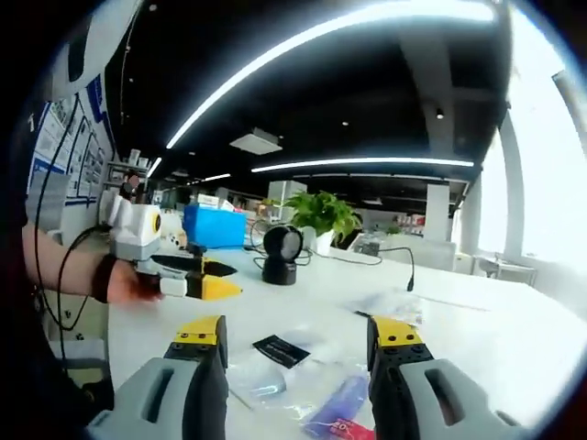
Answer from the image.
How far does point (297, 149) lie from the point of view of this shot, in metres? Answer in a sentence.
The estimated depth of point (297, 149) from the camera is 4.37 m.
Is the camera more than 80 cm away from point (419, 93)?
Yes
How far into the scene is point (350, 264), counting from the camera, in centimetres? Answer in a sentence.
The distance from the camera to point (350, 264) is 78 cm.
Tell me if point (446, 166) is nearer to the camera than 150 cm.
No
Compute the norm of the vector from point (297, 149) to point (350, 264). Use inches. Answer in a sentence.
The real-world distance between point (297, 149) and point (350, 264) is approximately 162 in.
